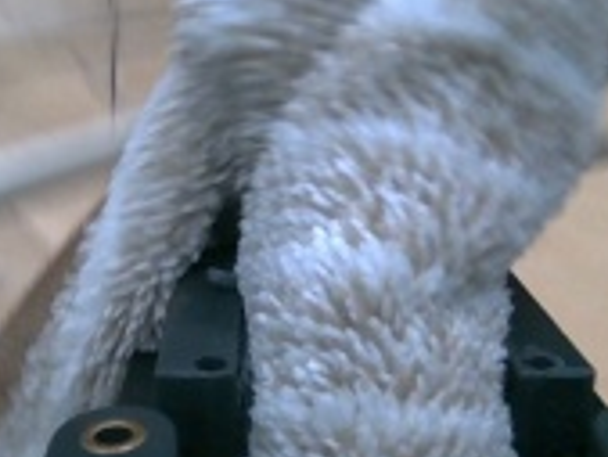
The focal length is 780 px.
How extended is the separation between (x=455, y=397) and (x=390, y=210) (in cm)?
1.8

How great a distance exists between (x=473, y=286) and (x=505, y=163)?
0.012 m

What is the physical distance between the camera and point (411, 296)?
2.91 inches

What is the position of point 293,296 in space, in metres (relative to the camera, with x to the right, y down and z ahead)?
(-0.001, 0.007, 0.074)

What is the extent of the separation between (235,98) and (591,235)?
0.914ft

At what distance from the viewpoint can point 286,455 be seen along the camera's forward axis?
69mm

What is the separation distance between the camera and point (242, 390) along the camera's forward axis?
74mm

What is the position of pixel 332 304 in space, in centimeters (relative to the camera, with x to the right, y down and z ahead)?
(0.3, 0.7, 7.3)

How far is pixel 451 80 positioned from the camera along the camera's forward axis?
7.5cm

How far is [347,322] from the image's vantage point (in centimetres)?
7.3

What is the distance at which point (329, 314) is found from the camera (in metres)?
0.073

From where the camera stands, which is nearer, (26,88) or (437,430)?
(437,430)

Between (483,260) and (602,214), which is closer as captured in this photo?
(483,260)

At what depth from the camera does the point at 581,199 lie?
34.8 centimetres

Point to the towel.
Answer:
(411, 91)

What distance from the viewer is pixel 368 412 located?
0.229 ft

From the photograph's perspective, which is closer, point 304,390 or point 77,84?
point 304,390
